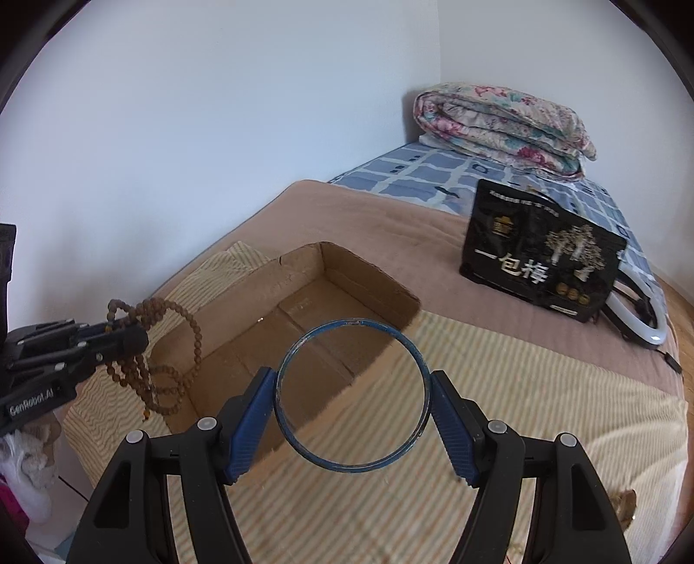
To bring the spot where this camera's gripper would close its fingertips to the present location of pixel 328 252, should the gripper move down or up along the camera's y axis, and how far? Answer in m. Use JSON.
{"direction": "up", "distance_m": 0.099}

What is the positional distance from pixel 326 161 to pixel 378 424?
666 millimetres

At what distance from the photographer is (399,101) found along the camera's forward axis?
81.3 cm

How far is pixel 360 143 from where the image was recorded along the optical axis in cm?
74.5

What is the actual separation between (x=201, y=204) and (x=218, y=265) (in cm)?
13.5

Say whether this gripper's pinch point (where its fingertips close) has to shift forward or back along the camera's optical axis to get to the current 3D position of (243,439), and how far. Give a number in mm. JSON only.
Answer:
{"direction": "back", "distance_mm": 55}

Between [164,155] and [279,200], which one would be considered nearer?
[164,155]

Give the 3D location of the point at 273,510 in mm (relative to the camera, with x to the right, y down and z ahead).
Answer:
(-68, 188, 179)

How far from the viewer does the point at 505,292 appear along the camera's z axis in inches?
13.55

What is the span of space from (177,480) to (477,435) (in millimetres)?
293

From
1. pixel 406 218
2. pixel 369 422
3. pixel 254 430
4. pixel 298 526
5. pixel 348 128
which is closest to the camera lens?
pixel 254 430

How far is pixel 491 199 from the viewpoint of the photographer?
0.945ft

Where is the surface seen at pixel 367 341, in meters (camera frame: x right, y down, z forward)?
(0.021, 0.044, 0.293)

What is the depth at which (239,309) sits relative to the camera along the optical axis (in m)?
0.300

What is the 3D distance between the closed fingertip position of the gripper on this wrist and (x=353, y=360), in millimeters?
152

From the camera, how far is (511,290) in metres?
0.330

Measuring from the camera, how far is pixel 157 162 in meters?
0.313

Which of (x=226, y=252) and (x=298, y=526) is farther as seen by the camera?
(x=226, y=252)

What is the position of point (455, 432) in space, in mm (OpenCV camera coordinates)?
(37, 45, 78)

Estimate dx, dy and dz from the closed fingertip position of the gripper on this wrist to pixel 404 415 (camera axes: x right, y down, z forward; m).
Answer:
(0.052, 0.073, 0.109)

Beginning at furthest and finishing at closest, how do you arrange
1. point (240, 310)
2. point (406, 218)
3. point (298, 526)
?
point (406, 218) > point (240, 310) > point (298, 526)

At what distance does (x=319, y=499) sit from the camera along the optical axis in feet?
0.615

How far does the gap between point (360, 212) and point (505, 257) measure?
0.293 m

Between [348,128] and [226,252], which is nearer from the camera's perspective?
[226,252]

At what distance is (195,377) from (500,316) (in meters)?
0.390

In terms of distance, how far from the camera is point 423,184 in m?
0.632
